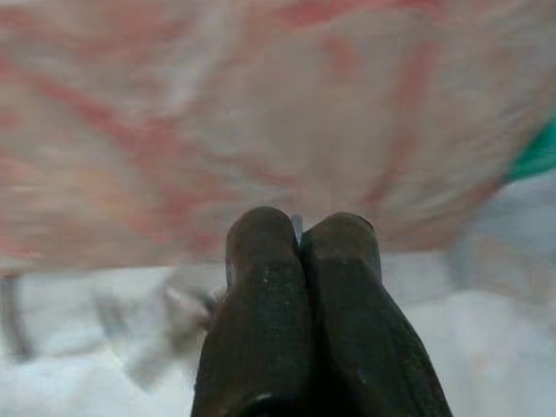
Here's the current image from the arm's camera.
Query: Depth check: which is nearer the camera, point (147, 74) or point (309, 112)?
Result: point (147, 74)
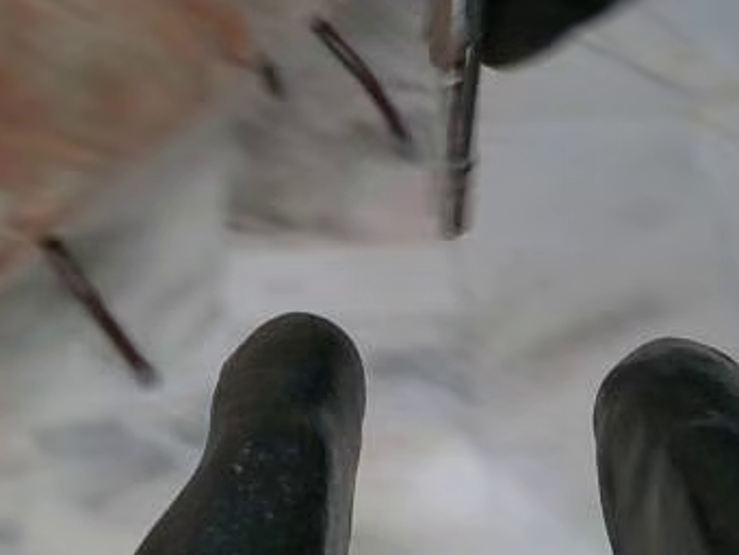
Query: Depth check: which is nearer the camera, point (33, 18) or point (250, 282)?
Result: point (33, 18)
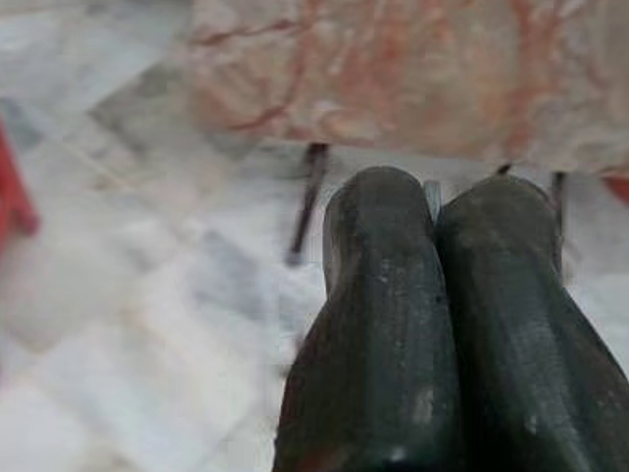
Query: Depth check: which is nearer the camera, point (461, 273) or point (247, 89)?
Result: point (461, 273)
